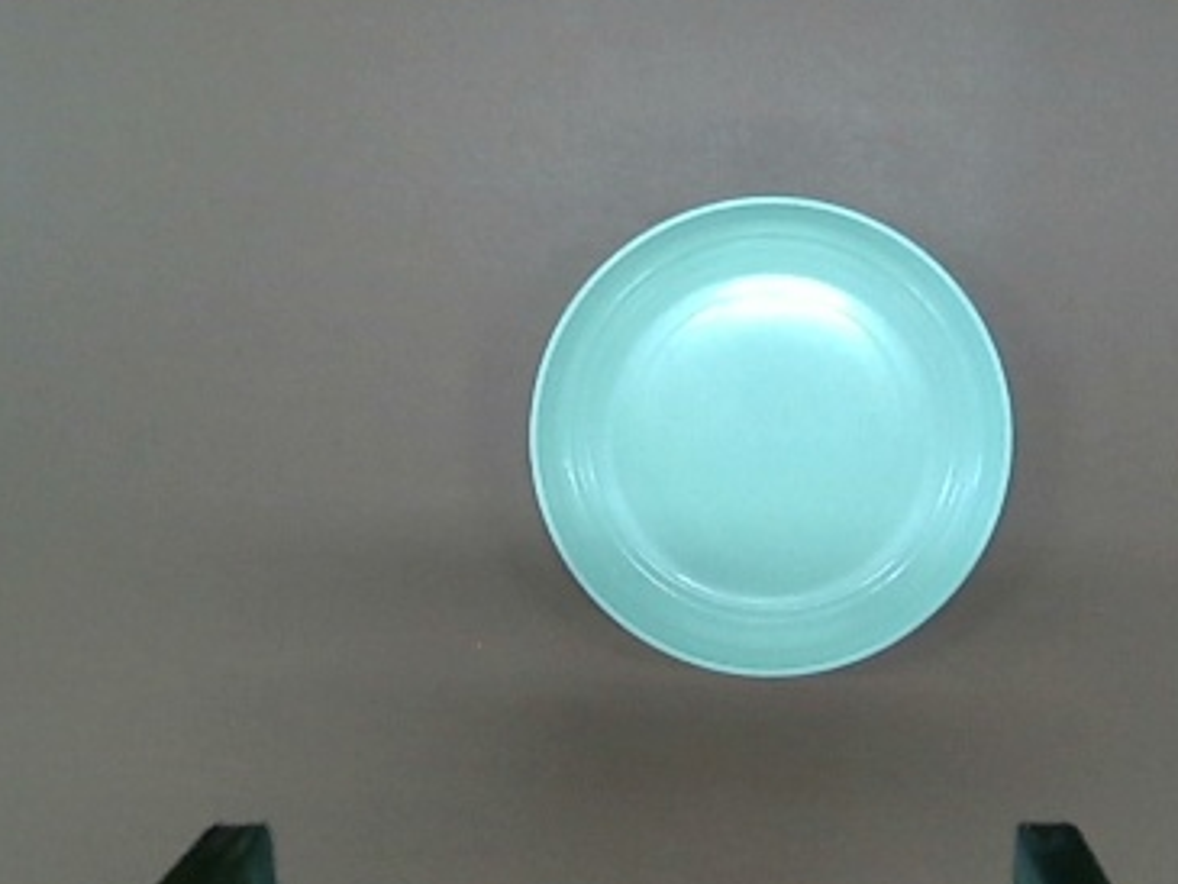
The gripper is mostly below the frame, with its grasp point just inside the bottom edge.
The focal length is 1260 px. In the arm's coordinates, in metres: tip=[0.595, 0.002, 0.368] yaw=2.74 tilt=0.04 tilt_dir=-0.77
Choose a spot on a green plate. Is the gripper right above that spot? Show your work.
Green plate: pixel (772, 437)
Where the gripper would land: (735, 459)
Error right in the picture ≈ 0.016 m
Error up in the picture ≈ 0.010 m
Picture right, in the arm's axes = (cos(yaw), sin(yaw)) = (cos(2.74), sin(2.74)) = (-0.920, 0.391)
Picture up, in the arm's axes = (-sin(yaw), cos(yaw)) = (-0.391, -0.920)
Move = error right × picture right + error up × picture up = 0.016 × (-0.920, 0.391) + 0.010 × (-0.391, -0.920) = (-0.019, -0.003) m
New position = tip + move = (0.595, 0.002) + (-0.019, -0.003) = (0.576, -0.001) m
Distance to move = √((-0.019)² + (-0.003)²) = 0.019 m
Lined up (within 0.02 m)? 0.019 < 0.02, so yes
